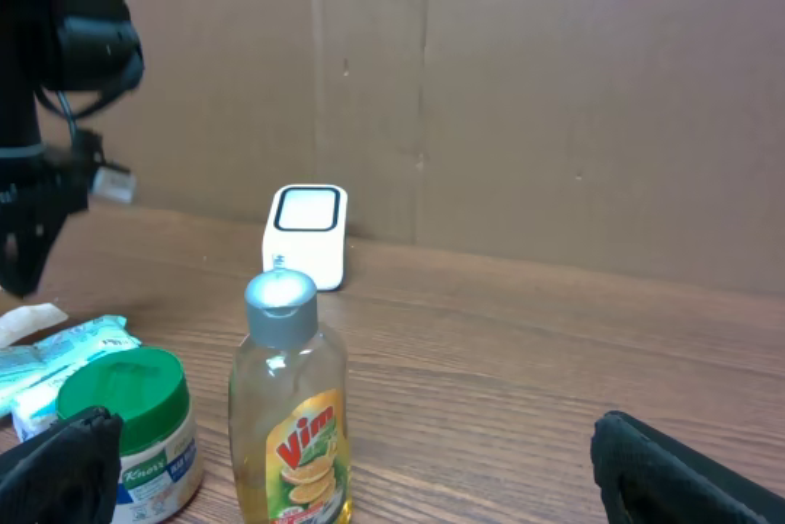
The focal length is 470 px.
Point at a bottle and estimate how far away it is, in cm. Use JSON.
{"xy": [292, 408], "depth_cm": 20.9}
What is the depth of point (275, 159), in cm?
68.1
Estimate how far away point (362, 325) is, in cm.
47.0
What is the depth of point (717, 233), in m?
0.52
